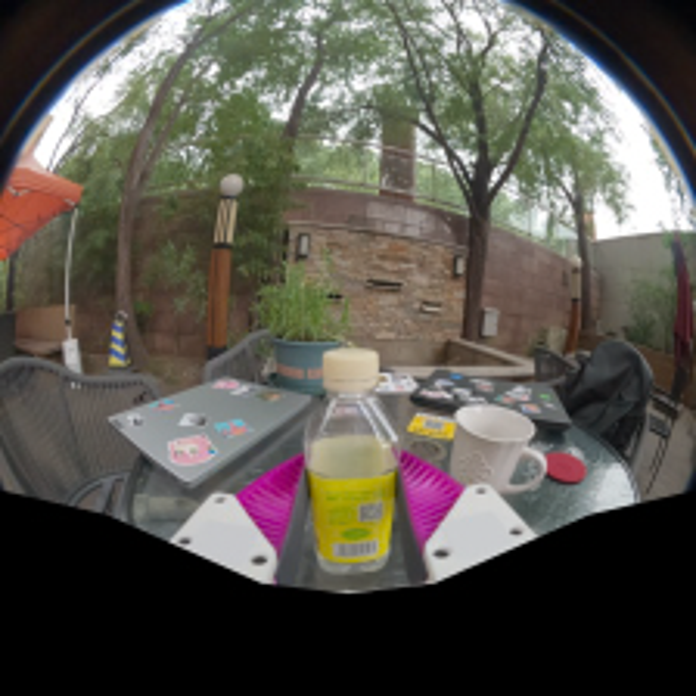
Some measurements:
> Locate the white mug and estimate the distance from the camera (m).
column 498, row 452, 0.21 m
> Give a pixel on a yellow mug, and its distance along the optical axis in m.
not in this picture
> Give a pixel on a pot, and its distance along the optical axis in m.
column 299, row 365, 0.52 m
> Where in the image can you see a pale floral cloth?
no pale floral cloth visible
